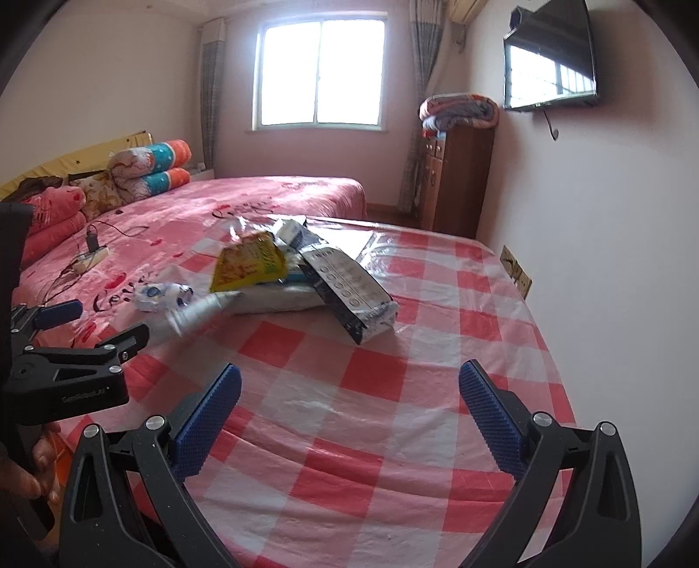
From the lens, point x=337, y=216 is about 3.9 ft away.
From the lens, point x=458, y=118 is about 4.0 ft away.
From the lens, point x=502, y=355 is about 0.9 ft away.
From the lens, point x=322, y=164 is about 8.5 ft away.
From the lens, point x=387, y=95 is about 7.0 ft away.
